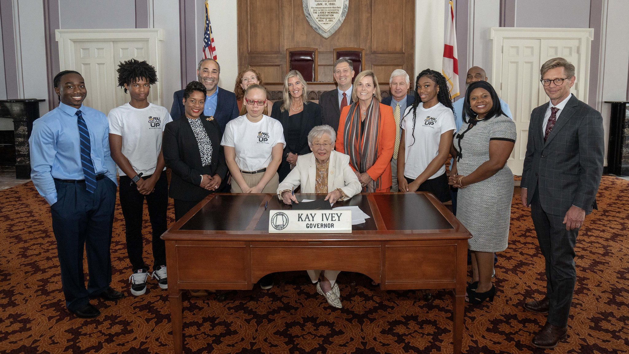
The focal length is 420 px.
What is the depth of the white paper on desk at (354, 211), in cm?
224.8
